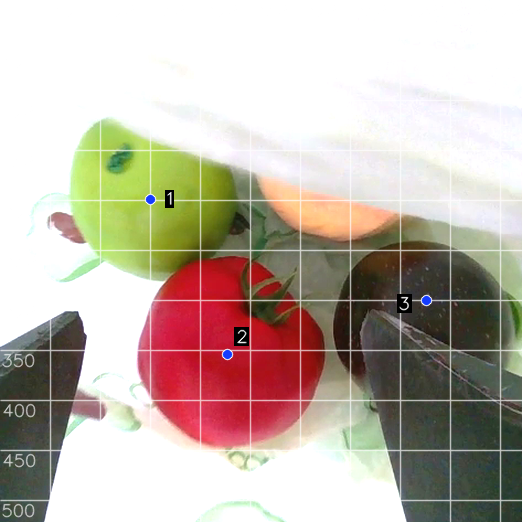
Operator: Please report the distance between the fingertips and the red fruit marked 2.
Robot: 3.2 cm from the fingertips.
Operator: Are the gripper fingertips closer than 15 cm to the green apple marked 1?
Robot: yes
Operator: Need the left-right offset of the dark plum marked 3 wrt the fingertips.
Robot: Roughly 7.0 cm to the right.
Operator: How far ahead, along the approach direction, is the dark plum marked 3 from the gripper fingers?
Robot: About 1.3 cm, forward only.
